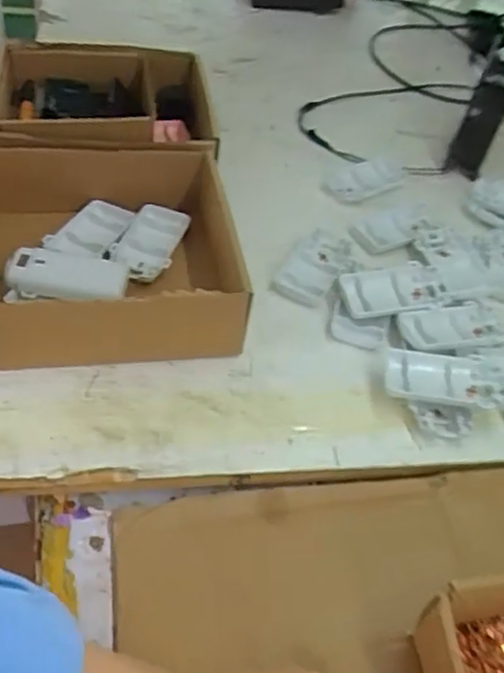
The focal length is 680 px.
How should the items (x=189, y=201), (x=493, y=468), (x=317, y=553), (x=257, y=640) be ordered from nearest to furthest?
(x=257, y=640)
(x=317, y=553)
(x=493, y=468)
(x=189, y=201)

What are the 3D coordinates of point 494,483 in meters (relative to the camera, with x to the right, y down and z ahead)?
(0.176, 0.107, 0.501)

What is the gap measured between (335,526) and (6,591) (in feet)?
0.764

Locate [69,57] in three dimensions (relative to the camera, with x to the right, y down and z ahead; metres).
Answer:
(-0.185, -0.283, 0.688)

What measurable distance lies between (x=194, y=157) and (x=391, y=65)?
1.423 feet

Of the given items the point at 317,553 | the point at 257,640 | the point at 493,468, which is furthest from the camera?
the point at 493,468

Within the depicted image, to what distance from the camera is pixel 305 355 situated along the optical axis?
55.7 cm

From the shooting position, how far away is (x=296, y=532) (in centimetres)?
46.8

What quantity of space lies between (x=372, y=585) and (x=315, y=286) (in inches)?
10.17

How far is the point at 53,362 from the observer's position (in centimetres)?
50.5

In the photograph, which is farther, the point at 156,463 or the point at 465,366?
the point at 465,366

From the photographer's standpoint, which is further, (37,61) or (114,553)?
(37,61)

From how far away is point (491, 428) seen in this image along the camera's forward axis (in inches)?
20.79

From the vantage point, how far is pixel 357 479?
0.495 meters

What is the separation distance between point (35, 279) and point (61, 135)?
14.2cm

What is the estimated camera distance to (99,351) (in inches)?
19.93

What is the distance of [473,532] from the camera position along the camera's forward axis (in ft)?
1.557

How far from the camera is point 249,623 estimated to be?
1.409 ft

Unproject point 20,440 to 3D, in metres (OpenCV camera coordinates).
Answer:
(-0.156, 0.070, 0.462)

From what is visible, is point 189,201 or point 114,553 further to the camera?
point 189,201

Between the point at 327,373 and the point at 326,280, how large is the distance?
10.0cm

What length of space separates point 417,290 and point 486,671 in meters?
0.312

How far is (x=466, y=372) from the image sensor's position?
54.5 centimetres
